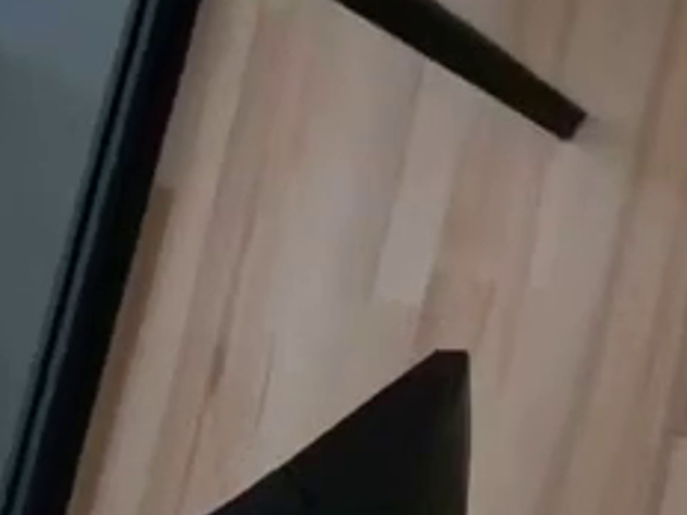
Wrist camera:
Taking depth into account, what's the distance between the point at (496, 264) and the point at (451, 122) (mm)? 55
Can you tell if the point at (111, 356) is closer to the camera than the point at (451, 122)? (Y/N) N
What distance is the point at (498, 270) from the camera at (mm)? 303
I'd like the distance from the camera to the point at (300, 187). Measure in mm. 369
